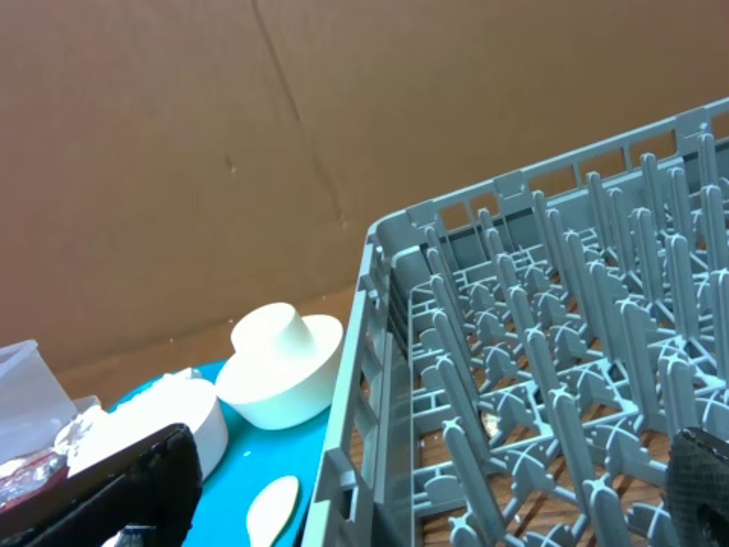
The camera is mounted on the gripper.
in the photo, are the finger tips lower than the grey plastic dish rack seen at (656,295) Yes
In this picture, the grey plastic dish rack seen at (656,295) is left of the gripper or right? Right
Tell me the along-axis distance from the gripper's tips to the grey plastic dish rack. Approximately 26.7 cm
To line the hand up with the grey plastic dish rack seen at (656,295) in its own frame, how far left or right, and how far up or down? 17.2 cm right / 10.3 cm down
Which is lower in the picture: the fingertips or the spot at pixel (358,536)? The spot at pixel (358,536)
